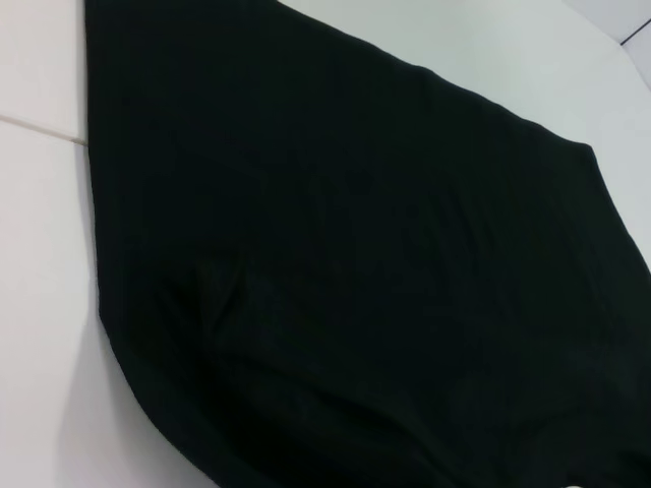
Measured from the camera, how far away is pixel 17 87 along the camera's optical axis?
0.906 ft

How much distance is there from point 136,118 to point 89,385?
0.139 meters

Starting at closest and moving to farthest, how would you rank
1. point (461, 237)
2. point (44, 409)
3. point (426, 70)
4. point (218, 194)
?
1. point (44, 409)
2. point (218, 194)
3. point (461, 237)
4. point (426, 70)

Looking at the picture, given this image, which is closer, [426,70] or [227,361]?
[227,361]

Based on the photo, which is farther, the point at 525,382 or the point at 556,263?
the point at 556,263

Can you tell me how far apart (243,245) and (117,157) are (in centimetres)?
7.1

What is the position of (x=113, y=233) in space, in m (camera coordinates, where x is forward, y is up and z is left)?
(0.263, 0.006, 0.087)

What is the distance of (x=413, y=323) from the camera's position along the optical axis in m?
0.344

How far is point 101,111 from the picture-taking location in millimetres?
295

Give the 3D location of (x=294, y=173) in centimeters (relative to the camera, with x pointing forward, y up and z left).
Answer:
(35.3, 4.2, 1.4)

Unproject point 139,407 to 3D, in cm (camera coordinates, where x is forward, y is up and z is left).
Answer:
(23.2, -6.0, 6.6)

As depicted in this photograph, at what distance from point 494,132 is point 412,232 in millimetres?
201

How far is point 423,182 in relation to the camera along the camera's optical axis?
432 mm

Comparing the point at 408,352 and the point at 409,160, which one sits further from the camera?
the point at 409,160

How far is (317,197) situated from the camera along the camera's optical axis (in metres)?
0.354

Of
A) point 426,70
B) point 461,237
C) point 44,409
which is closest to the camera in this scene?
point 44,409

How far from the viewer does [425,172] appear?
0.441m

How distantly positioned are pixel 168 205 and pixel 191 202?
0.52 inches

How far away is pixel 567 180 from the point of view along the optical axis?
1.907 ft

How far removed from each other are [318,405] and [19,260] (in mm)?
134

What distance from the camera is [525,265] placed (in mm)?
453

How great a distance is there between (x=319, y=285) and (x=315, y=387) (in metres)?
0.060

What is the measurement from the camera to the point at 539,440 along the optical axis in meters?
0.354
